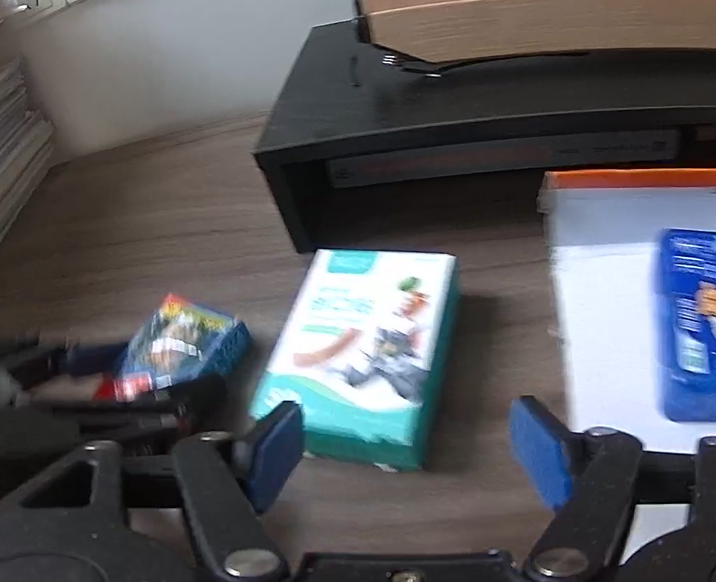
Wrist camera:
**Question:** Estimate how far the point at (x=424, y=292) lies from the point at (x=559, y=83) in the physical scene. No need to be exact.
**Answer:** About 14 cm.

**Question:** How far is the point at (x=631, y=324) from me, looking through this camera? No need to be exact.
**Answer:** About 23 cm.

**Question:** Need to know if the point at (x=424, y=292) is further from the camera than the point at (x=485, y=231).
**Answer:** No.

**Question:** Could you tell me how far apart the point at (x=485, y=231) and the point at (x=631, y=324) really are? No need to be exact.
**Answer:** About 10 cm.

**Question:** What depth does the camera see the point at (x=482, y=497) at? No need to be exact.
**Answer:** About 20 cm.

**Question:** Along the viewing direction, how far away is the point at (x=559, y=83)? No need to be exact.
**Answer:** About 26 cm.

